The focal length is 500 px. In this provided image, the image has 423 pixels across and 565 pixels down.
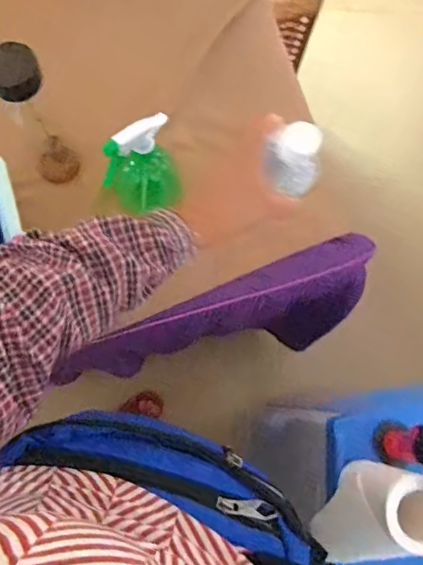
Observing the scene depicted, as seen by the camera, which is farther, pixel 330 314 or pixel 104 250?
pixel 330 314

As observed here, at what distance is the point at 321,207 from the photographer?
2.143m

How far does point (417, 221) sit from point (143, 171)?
159.7cm

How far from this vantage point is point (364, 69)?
6.102 ft

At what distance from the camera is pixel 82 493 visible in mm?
320

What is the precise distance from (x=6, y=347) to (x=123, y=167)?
0.367 meters

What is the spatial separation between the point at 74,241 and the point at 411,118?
179.5 centimetres

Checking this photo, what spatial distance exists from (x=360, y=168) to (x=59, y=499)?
1910 mm

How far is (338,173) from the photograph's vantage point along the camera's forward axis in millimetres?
2062

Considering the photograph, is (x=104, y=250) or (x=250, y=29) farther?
(x=250, y=29)

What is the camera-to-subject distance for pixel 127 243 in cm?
36.9

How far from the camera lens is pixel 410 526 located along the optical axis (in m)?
0.464

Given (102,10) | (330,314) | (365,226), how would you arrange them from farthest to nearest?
(365,226) > (330,314) > (102,10)

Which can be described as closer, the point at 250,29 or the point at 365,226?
the point at 250,29

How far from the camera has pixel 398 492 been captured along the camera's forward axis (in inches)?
18.18

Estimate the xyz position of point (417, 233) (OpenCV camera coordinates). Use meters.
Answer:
(0.800, -0.195, 1.968)

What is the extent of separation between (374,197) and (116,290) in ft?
6.039

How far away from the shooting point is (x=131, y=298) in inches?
15.09

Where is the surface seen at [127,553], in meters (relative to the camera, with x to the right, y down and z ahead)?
(-0.036, 0.114, 0.217)

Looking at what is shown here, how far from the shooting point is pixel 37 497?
313 millimetres

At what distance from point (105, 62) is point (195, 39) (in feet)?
0.506

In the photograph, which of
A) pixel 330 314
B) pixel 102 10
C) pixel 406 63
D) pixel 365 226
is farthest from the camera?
pixel 365 226

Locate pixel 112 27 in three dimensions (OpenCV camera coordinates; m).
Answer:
(-0.153, -0.396, 0.735)
